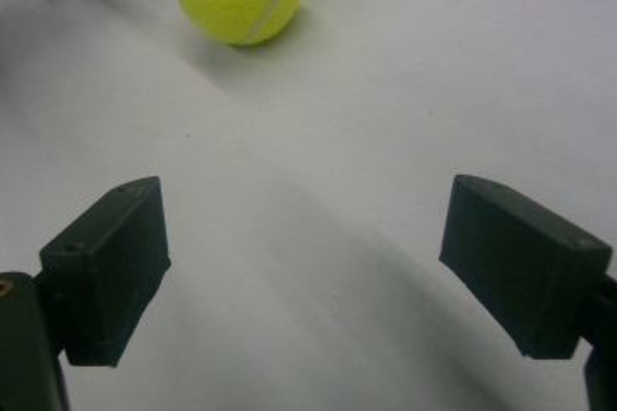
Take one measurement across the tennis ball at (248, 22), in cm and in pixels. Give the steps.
Actual size ≈ 4.5 cm
Endpoints: (192, 22), (288, 22)
Size in pixels = 288 - 192 = 96 px
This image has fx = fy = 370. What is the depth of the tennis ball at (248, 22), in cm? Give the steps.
Distance from the camera = focal length * actual size / size in pixels = 370 * 4.5 / 96 = 17.3 cm
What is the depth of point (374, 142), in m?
0.152
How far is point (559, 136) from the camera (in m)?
0.132
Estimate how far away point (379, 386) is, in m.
0.111
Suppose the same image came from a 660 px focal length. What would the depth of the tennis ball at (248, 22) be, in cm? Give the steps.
Distance from the camera = focal length * actual size / size in pixels = 660 * 4.5 / 96 = 30.9 cm
